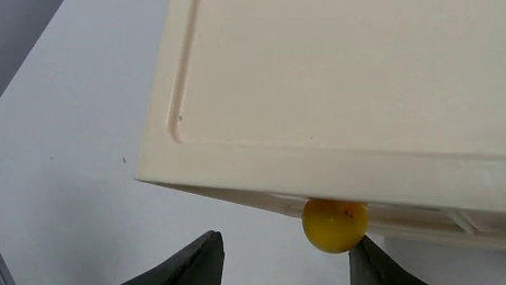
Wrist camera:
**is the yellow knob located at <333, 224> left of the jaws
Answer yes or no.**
No.

